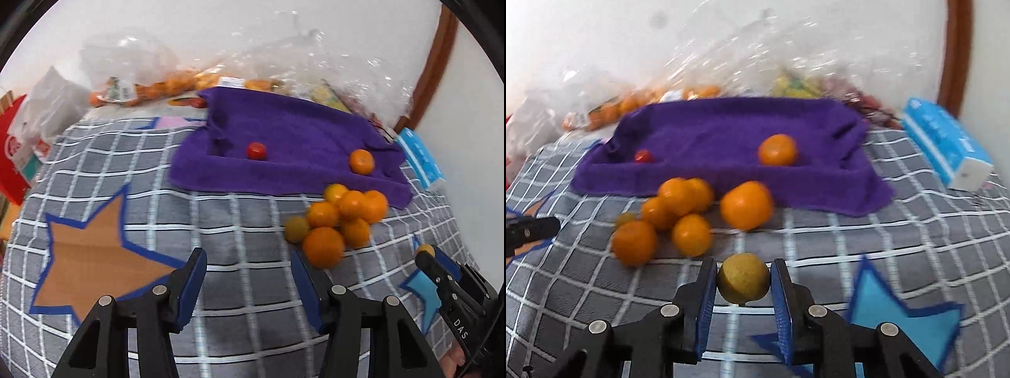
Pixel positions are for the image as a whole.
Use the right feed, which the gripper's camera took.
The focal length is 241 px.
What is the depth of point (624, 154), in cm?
31.2
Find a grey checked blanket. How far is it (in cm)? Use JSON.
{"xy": [914, 231], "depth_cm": 18.1}
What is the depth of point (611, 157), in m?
0.292
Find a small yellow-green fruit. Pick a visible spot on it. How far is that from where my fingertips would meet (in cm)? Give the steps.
Where the fingertips would meet: at (745, 271), depth ≈ 12.9 cm
Small yellow-green fruit: at (743, 277), depth ≈ 11.1 cm
Ahead = object depth - fingertip depth = 11.1 - 12.9 = -1.8 cm
Right of the fingertips ≈ -0.1 cm
Down from the fingertips ≈ -0.2 cm
Straight-line distance = √(ahead² + right² + down²) = √((-1.8)² + (-0.1)² + (-0.2)²) = 1.8 cm
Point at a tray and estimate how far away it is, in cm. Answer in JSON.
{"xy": [723, 126], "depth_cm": 36.1}
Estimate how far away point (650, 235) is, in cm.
18.9
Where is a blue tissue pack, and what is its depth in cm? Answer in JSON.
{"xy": [945, 146], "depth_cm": 22.3}
